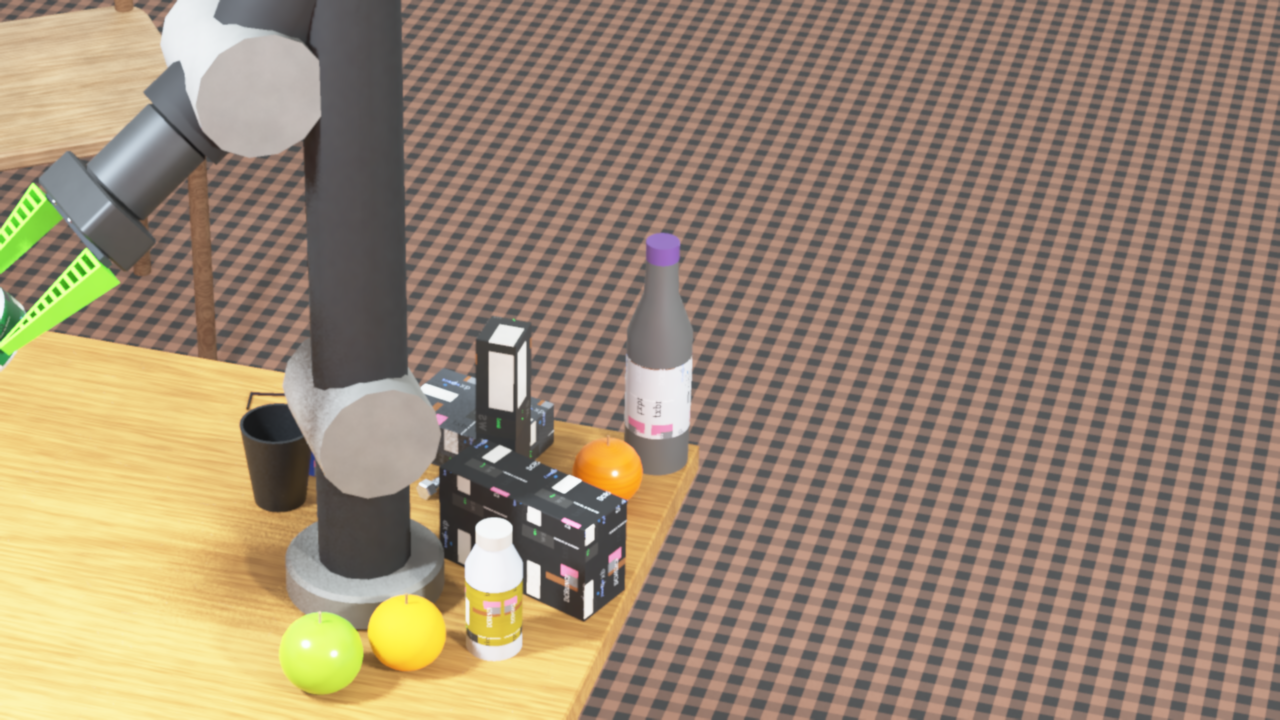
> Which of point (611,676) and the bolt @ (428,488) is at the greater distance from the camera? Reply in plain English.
Of point (611,676) and the bolt @ (428,488), the more remote from the camera is point (611,676).
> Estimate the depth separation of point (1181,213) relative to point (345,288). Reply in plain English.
In this image, point (1181,213) is behind point (345,288) by roughly 2.65m.
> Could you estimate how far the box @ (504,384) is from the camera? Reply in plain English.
Relative to the camera, the box @ (504,384) sits at a depth of 2.66m.
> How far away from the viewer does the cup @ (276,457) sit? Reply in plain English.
Measured from the camera, the cup @ (276,457) is 2.70m away.
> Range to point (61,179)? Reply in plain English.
From the viewpoint of this photo, point (61,179) is 2.38m away.
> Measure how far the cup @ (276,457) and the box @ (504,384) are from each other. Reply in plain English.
From the cup @ (276,457) to the box @ (504,384) it is 0.22m.
